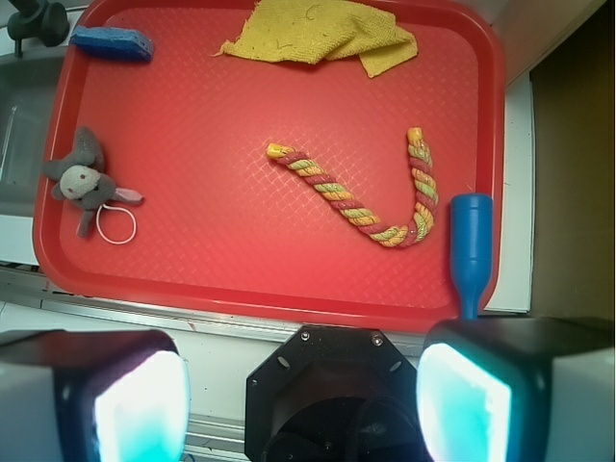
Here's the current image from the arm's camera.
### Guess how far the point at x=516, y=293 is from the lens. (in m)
0.270

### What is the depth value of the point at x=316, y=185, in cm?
27.3

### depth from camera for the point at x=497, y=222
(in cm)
25.6

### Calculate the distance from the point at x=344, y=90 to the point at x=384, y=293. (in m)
0.185

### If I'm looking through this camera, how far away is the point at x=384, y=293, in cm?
27.2

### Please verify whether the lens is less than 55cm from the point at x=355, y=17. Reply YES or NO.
YES

